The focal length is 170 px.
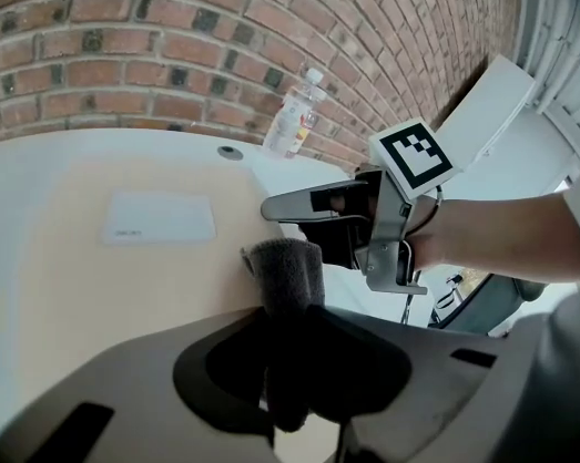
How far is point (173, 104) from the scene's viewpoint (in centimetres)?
25.1

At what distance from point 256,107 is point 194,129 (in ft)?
0.517

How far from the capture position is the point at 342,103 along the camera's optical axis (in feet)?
1.423

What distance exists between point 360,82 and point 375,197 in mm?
510

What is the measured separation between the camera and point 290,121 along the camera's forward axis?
328 mm

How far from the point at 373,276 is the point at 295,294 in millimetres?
89

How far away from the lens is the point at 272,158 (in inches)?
16.00

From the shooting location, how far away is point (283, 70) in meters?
0.291

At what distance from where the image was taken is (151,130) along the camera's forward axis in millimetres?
255

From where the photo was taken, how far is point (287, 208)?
16.2 centimetres

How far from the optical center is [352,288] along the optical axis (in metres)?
0.275

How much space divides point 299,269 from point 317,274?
0.052 feet

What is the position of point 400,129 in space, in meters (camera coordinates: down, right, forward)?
(-0.090, 0.099, 0.118)

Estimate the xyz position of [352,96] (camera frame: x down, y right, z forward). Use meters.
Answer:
(-0.425, 0.197, 0.423)

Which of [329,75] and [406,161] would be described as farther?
[329,75]

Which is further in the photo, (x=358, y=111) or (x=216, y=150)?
(x=358, y=111)

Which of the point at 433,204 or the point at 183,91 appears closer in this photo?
the point at 433,204

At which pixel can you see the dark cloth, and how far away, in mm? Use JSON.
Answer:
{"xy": [284, 275], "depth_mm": 96}
